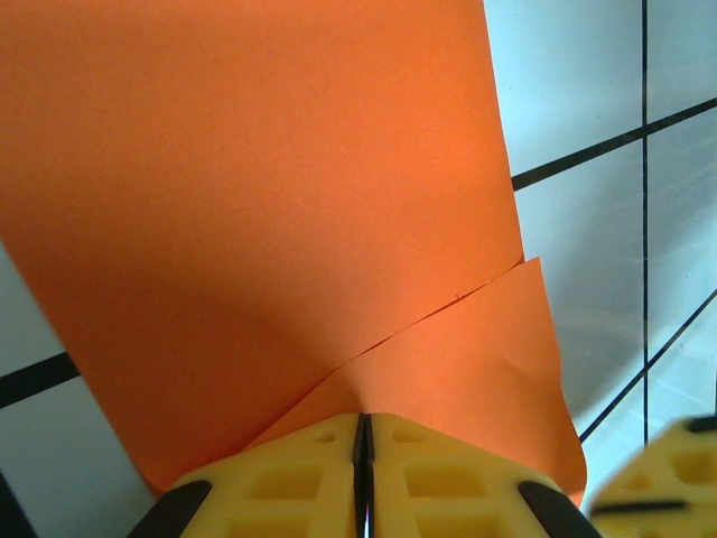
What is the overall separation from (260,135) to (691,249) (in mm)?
219

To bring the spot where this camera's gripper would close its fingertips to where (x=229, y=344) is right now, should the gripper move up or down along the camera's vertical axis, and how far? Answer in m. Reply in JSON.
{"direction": "up", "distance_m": 0.022}

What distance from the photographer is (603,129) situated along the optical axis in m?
0.141

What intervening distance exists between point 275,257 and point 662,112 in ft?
0.554

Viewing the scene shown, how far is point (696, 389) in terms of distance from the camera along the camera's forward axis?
0.787 feet

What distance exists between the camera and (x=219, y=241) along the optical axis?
2.82 inches

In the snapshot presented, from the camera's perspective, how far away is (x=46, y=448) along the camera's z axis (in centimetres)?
6.1

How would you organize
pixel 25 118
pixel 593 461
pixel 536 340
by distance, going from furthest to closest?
pixel 593 461
pixel 536 340
pixel 25 118

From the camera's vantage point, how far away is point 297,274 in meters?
0.081

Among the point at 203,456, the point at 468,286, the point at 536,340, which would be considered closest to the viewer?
the point at 203,456

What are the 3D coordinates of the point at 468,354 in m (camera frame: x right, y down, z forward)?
(0.029, 0.021, 0.113)

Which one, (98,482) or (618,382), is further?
(618,382)

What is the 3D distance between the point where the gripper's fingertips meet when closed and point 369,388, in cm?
0.9

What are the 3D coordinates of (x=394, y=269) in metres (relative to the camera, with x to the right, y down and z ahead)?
(0.008, 0.000, 0.095)

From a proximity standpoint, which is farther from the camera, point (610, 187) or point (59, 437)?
point (610, 187)

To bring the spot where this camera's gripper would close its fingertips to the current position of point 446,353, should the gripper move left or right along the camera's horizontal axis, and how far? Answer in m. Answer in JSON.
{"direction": "right", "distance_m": 0.021}

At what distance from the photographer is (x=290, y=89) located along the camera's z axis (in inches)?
2.97

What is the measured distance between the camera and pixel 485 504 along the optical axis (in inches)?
2.29

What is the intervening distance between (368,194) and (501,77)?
50 mm

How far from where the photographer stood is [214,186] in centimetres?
7.0

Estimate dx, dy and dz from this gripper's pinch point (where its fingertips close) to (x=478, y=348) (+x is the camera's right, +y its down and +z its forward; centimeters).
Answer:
(3.0, -1.4, 2.1)

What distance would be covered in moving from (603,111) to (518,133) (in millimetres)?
47

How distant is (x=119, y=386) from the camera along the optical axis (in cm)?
6.5

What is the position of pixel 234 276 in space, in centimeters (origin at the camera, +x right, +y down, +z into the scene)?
(-2.0, 0.1, 7.4)

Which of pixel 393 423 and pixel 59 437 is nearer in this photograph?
pixel 59 437

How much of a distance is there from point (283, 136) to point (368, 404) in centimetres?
5.7

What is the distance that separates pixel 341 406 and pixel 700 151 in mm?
206
